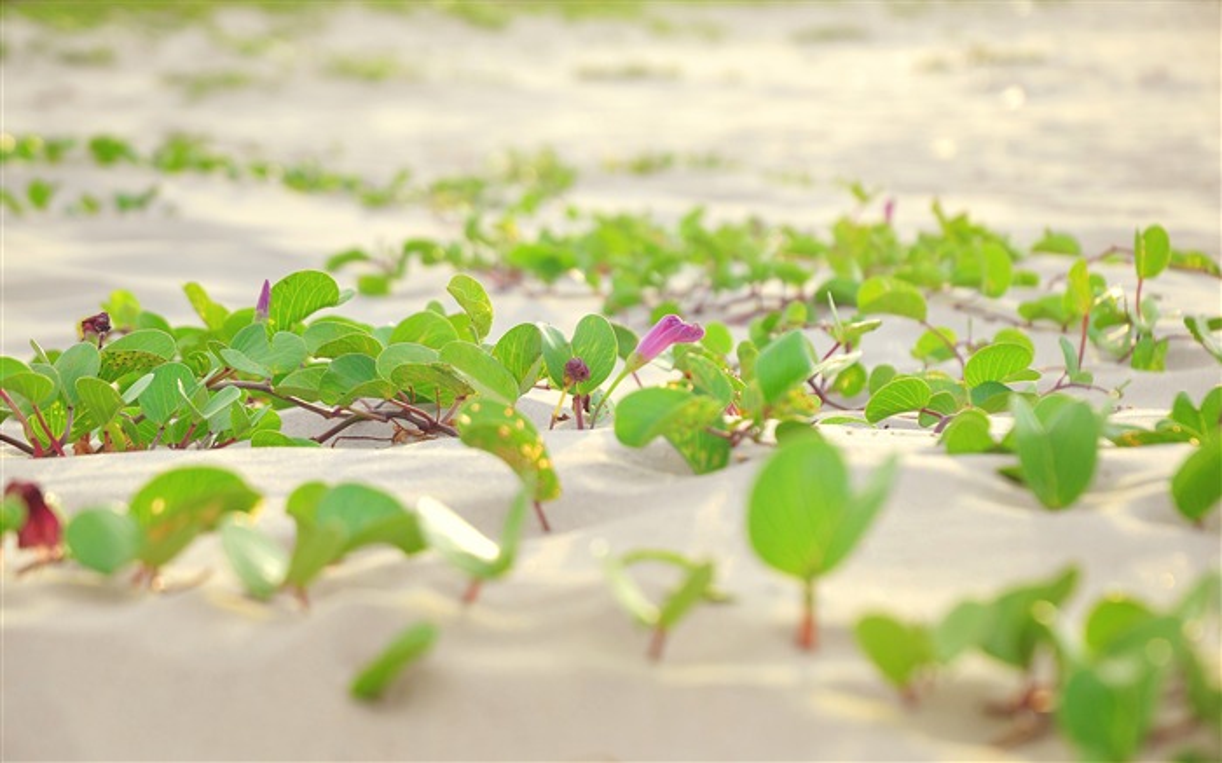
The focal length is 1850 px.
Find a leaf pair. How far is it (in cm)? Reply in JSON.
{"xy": [810, 514], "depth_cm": 68.5}
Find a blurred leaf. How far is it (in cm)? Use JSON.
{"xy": [393, 660], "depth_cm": 69.0}
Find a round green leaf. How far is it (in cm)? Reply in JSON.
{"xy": [510, 442], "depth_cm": 83.1}
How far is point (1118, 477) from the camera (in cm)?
84.2
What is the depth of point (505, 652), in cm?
71.7
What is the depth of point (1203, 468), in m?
0.773
